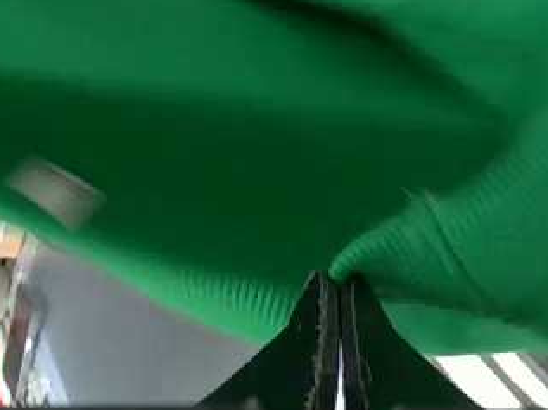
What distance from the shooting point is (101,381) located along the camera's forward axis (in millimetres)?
746

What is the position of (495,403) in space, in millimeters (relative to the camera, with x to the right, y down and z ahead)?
(118, 106, 352)

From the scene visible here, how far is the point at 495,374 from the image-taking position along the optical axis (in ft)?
1.16

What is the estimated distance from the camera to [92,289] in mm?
780

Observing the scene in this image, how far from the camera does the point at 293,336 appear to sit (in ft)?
0.34

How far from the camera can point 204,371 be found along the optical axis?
22.95 inches

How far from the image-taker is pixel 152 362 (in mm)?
657

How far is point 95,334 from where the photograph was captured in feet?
2.50

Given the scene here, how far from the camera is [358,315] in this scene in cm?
11.1

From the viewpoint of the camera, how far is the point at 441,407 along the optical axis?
75 millimetres
